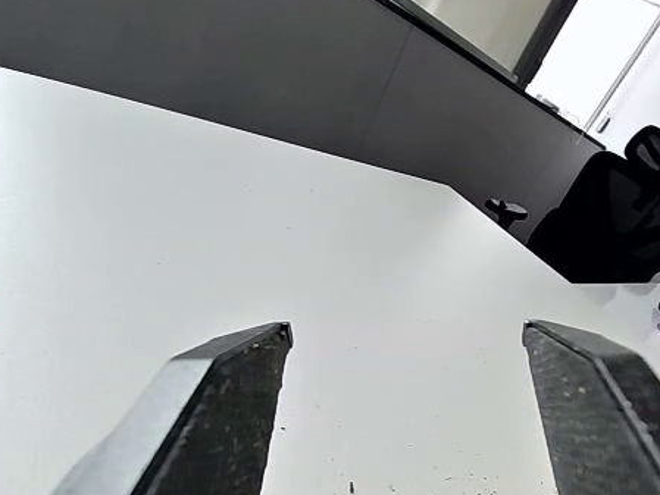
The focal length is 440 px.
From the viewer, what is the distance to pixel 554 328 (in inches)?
3.27

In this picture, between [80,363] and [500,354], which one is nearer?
[80,363]

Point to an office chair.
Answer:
(631, 215)

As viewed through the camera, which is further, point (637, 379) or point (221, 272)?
point (221, 272)

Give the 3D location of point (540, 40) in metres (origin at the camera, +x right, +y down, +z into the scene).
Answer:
(0.788, -0.773, 1.691)

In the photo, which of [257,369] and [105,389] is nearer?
[257,369]

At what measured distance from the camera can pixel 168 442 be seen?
0.195 ft

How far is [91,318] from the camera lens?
213mm

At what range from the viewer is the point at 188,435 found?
0.062 m

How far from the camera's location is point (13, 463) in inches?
5.76

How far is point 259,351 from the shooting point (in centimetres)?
8.7

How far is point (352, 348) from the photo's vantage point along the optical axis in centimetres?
26.3

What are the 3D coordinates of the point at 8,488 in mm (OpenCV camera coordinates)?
(-94, 72, 139)

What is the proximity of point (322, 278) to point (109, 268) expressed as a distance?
13.1cm

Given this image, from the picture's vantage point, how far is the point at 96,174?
1.064ft

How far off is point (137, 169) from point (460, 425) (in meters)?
0.285

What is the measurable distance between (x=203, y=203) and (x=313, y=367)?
0.169m

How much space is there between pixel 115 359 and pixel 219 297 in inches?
2.80
